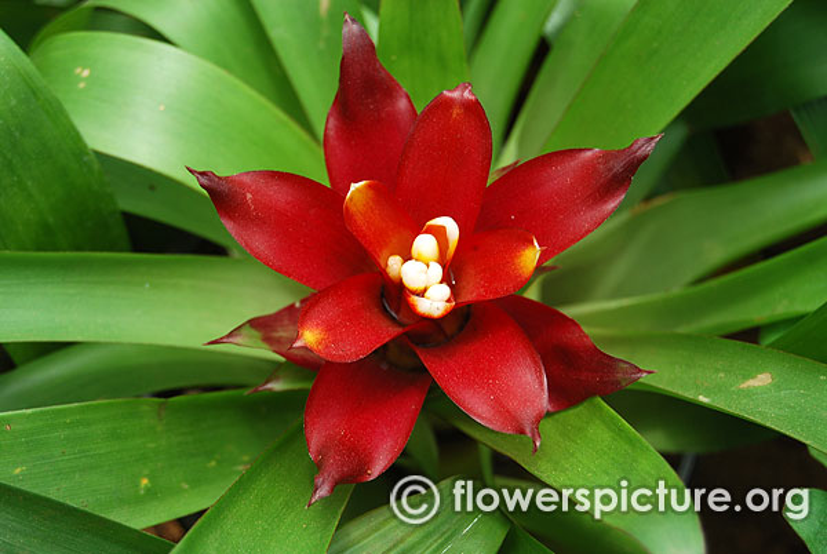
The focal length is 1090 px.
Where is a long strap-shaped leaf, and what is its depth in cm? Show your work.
Pixel: (170, 109)
Edges: (32, 57), (321, 164)
Size in the image = sqrt((321 - 32)^2 + (164 - 57)^2) = 308 px
Real size ≈ 9.1 cm
Distance from the camera = focal length * real size / size in the image = 1090 * 9.1 / 308 = 32.2 cm
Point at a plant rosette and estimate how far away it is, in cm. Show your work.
Pixel: (422, 269)
Edges: (348, 17), (480, 422)
Size in the image = sqrt((480 - 348)^2 + (422 - 17)^2) = 426 px
Real size ≈ 10.4 cm
Distance from the camera = focal length * real size / size in the image = 1090 * 10.4 / 426 = 26.6 cm
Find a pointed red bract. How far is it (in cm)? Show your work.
Pixel: (563, 193)
Edges: (477, 228), (659, 138)
Size in the image = sqrt((659 - 477)^2 + (228 - 138)^2) = 203 px
Real size ≈ 5.0 cm
Distance from the camera = focal length * real size / size in the image = 1090 * 5.0 / 203 = 26.8 cm
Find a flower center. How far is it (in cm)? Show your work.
Pixel: (427, 269)
Edges: (419, 314), (437, 218)
Size in the image = sqrt((437 - 419)^2 + (314 - 218)^2) = 98 px
Real size ≈ 2.3 cm
Distance from the camera = focal length * real size / size in the image = 1090 * 2.3 / 98 = 25.6 cm
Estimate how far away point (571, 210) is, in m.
0.266
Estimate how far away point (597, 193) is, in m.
0.263
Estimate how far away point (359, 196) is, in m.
0.254
